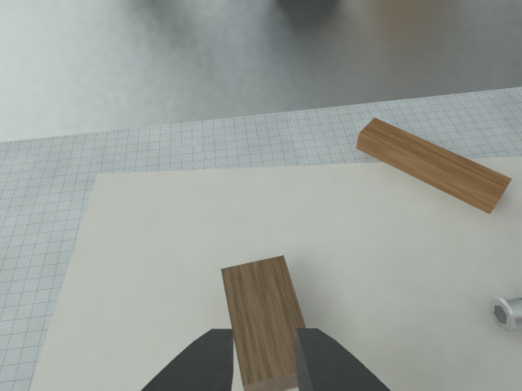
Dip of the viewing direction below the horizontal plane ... 50°
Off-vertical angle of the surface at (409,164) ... 0°
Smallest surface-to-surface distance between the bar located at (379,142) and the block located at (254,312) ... 12.1 centimetres
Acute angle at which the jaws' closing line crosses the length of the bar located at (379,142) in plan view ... 40°
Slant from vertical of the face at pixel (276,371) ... 90°
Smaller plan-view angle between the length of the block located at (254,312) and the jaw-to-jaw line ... 77°
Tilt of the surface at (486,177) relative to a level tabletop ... 0°
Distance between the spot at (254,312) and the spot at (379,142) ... 15.8 centimetres
